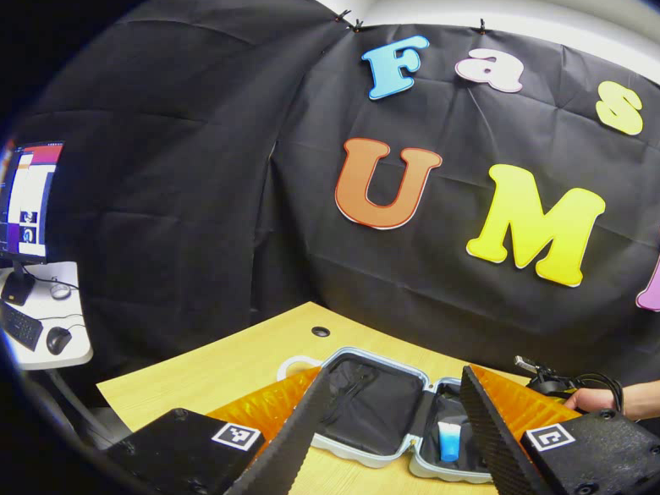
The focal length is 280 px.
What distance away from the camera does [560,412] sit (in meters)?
0.058

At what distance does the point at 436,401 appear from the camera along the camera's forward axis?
0.423 meters

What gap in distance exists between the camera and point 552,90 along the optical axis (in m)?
0.468

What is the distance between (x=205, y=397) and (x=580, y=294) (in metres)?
0.909

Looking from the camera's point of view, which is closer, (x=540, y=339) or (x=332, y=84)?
(x=540, y=339)

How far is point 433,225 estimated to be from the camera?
0.672m

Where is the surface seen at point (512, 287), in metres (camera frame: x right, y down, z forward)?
(0.461, 0.117, 0.564)

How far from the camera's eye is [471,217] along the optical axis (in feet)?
2.032

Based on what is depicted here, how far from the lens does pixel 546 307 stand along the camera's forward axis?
0.514m

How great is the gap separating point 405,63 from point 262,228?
2.673 feet

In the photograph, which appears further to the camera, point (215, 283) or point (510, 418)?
point (215, 283)

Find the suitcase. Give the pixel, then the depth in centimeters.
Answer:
[404,406], 40.7 centimeters

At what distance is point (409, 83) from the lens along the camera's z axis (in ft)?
2.288

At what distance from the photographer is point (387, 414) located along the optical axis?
38.5 centimetres

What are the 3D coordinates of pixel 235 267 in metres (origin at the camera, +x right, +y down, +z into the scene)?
(-0.341, 0.077, 0.918)

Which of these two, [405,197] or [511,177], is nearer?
[511,177]

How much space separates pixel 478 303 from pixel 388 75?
878 millimetres

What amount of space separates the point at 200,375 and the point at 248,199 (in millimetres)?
648
